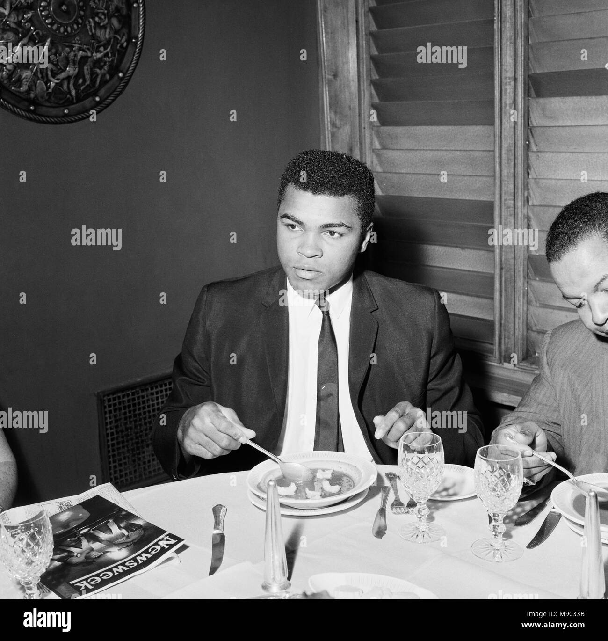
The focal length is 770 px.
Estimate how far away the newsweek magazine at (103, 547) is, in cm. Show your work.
Edge pixels: (41, 583), (162, 529)
Actual size across the line of sight: about 25.6 cm
Size in the image = sqrt((162 - 41)^2 + (583 - 529)^2) = 133 px
Distance = focal length * actual size / size in the image = 770 * 25.6 / 133 = 148.2 cm
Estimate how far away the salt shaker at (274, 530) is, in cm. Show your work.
Edge pixels: (274, 480), (274, 594)
Actual size across the line of sight: about 19.8 cm
Size in the image = 594 - 480 = 114 px
Distance = focal length * actual size / size in the image = 770 * 19.8 / 114 = 133.7 cm
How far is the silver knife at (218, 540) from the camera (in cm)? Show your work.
Edge pixels: (219, 504), (216, 572)
Actual size across the line of sight: about 13.5 cm
Size in the image = sqrt((219 - 216)^2 + (572 - 504)^2) = 68 px
Distance = focal length * actual size / size in the image = 770 * 13.5 / 68 = 152.9 cm
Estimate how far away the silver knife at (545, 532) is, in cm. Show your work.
Edge pixels: (554, 510), (528, 549)
Actual size across the line of sight: about 9.3 cm
Size in the image = sqrt((554 - 528)^2 + (549 - 510)^2) = 47 px
Distance = focal length * actual size / size in the image = 770 * 9.3 / 47 = 152.4 cm
